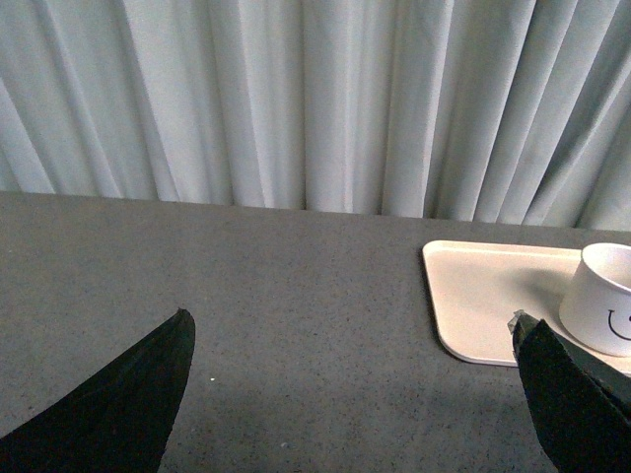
Work out how far the surface at 621,147 is from the camera's viewpoint.
[A] 12.6 centimetres
[B] 27.2 centimetres
[C] 58.7 centimetres
[C] 58.7 centimetres
Next, the distance between the surface at 152,418 and the surface at 417,19.
[A] 28.5 centimetres
[B] 56.8 centimetres
[B] 56.8 centimetres
At what distance from the camera does the surface at 399,390 appear?
[A] 24.6 centimetres
[B] 37.3 centimetres
[B] 37.3 centimetres
